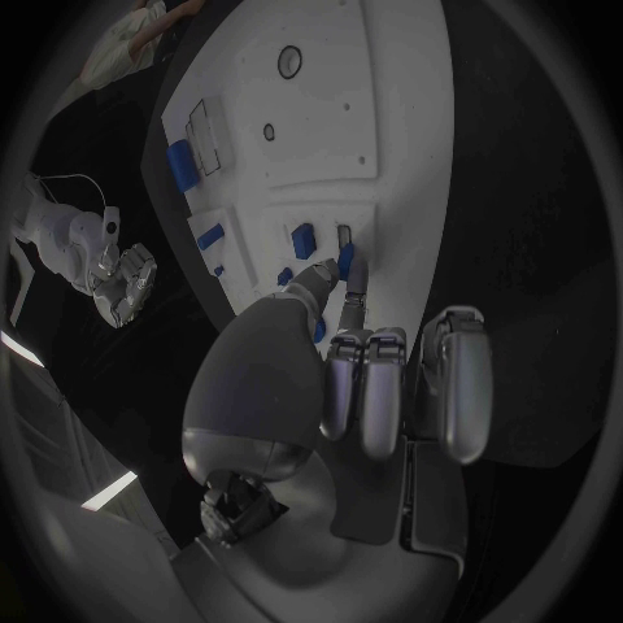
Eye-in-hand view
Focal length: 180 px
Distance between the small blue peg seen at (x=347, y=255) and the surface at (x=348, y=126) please 7.7 cm.
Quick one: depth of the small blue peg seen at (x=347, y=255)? 13.6 cm.
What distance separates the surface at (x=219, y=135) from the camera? 13.2 cm.
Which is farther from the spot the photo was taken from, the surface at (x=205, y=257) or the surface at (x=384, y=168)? The surface at (x=205, y=257).
